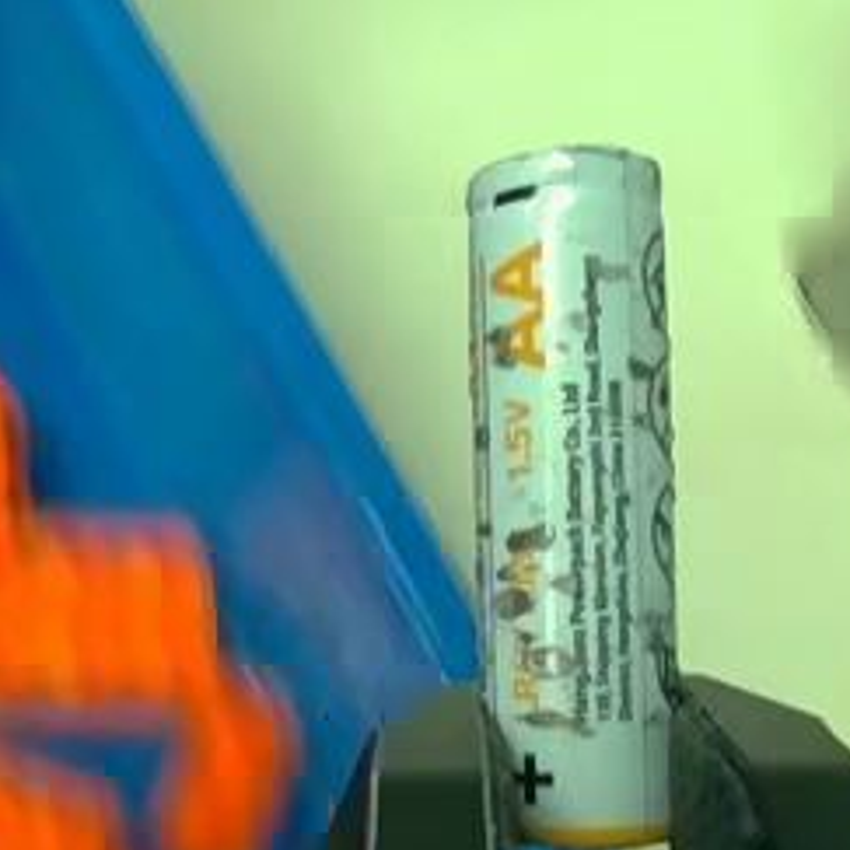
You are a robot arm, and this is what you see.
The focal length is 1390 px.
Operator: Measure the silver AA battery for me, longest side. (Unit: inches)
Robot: roughly 2 inches
